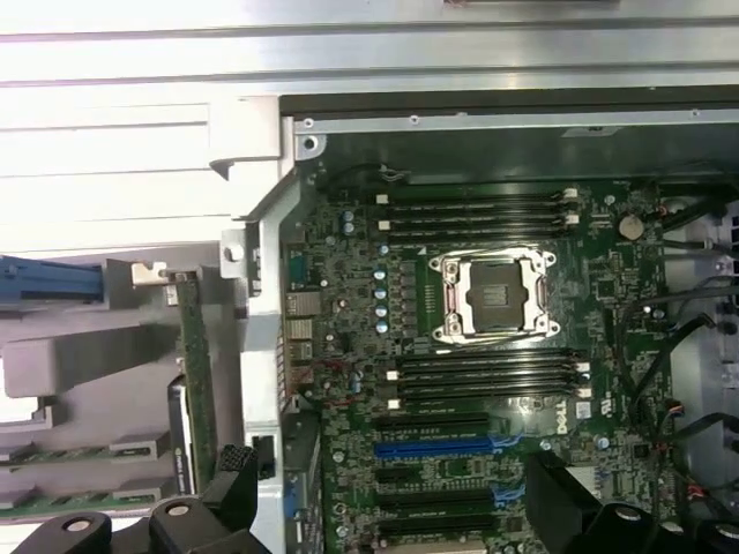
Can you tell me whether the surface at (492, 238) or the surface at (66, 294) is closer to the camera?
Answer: surface at (66, 294)
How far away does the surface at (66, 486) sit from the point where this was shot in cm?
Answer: 36.2
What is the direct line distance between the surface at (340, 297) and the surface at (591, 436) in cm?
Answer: 23.2
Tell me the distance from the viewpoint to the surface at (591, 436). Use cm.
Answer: 36.4
